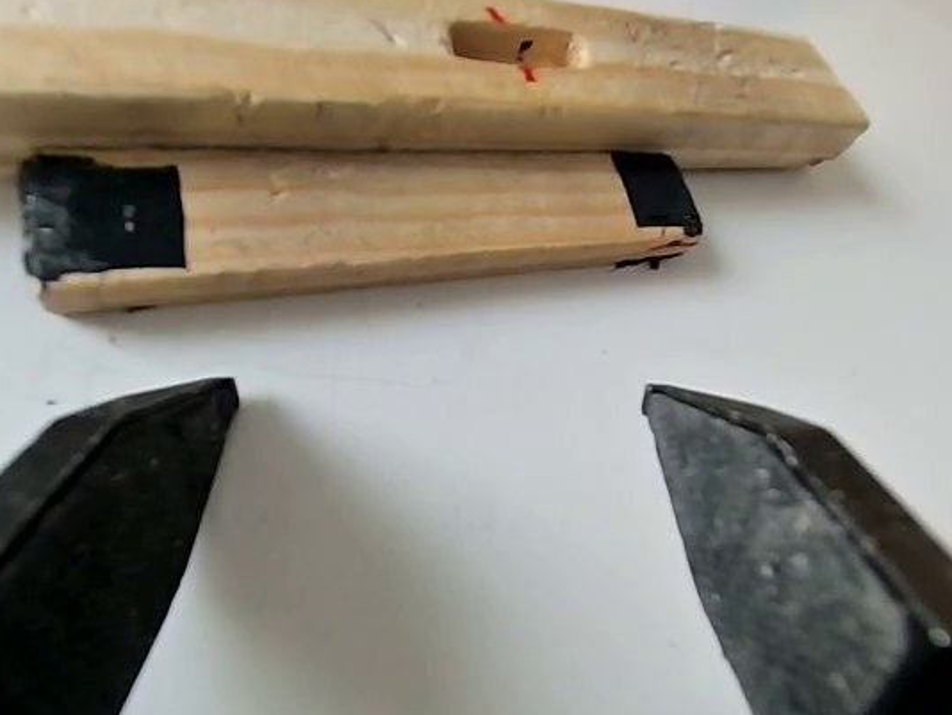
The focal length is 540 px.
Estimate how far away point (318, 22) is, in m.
0.100
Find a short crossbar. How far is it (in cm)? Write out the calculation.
Position in the image: (350, 227)
Edges: (23, 237), (690, 195)
Apparent span = √((690 − 23)² + (237 − 195)²) = 668 px
Real span ≈ 13.8 cm
Distance from the camera = focal length × real span / apparent span = 540 × 13.8 / 668 = 11.2 cm
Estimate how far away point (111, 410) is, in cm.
7.0
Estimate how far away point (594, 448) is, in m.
0.113
